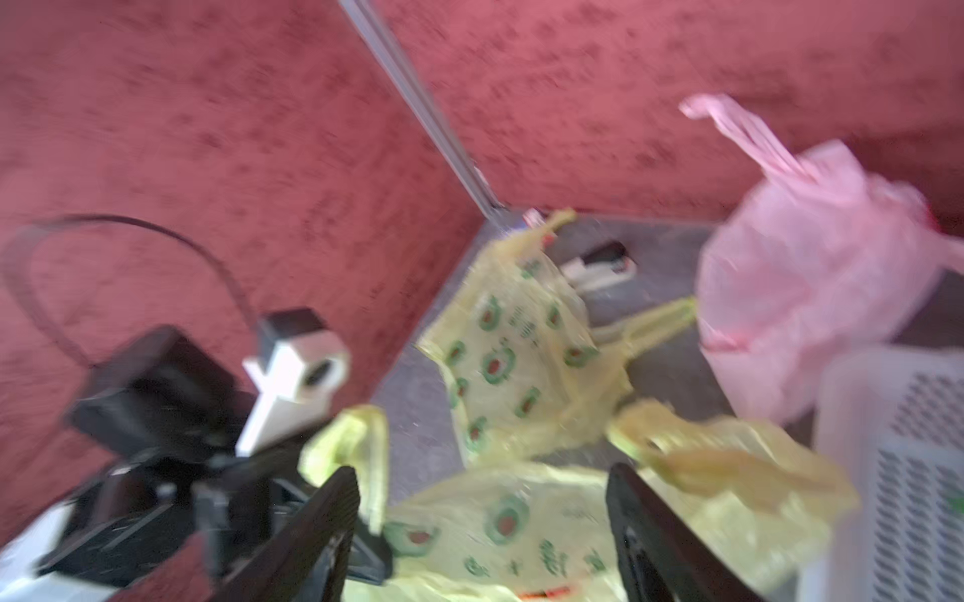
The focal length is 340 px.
The axial distance from the jaws to the knotted pink bag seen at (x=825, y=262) is 0.21 m.
The lateral offset of the knotted pink bag from the gripper fingertips is 0.30 m right.
